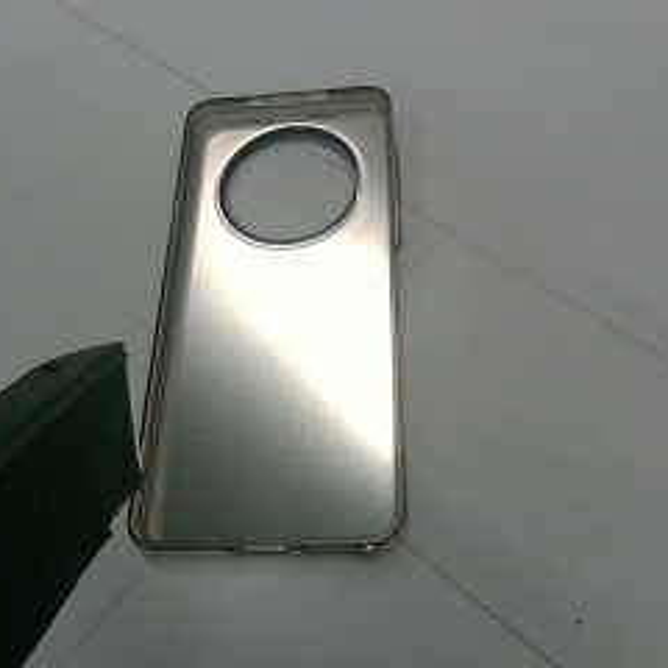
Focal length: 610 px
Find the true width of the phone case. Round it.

approx. 8 cm

